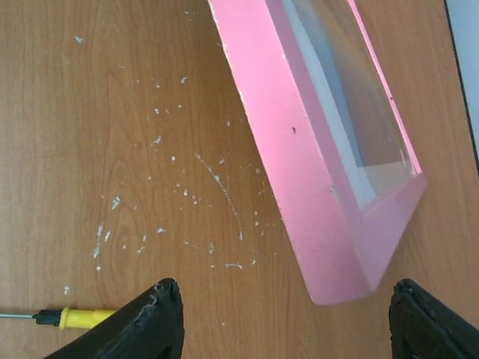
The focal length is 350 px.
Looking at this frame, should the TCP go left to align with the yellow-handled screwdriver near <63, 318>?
yep

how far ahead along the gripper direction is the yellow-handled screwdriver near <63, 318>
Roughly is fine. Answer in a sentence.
Ignoring sideways offset, the yellow-handled screwdriver near <63, 318> is ahead of the fingertips along the approach axis by 0.14 metres.

